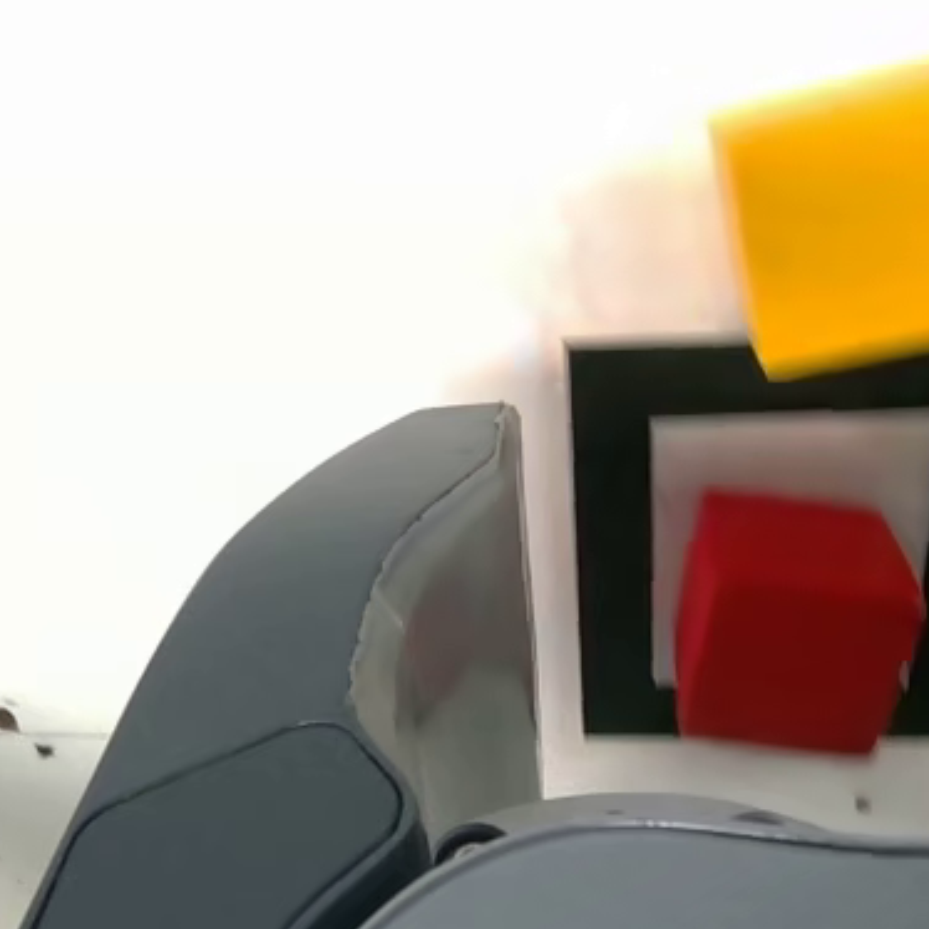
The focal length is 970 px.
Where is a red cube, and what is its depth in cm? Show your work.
Pixel: (798, 627)
Endpoints: (783, 747), (815, 503)
Apparent span = sqrt((815 - 783)^2 + (747 - 503)^2) = 246 px
Physical span: about 5.2 cm
Distance = focal length * physical span / apparent span = 970 * 5.2 / 246 = 20.5 cm
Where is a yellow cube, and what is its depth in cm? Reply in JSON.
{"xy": [865, 185], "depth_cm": 14.8}
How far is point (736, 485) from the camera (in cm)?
21.7
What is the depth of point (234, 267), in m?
0.207
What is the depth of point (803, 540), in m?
0.200
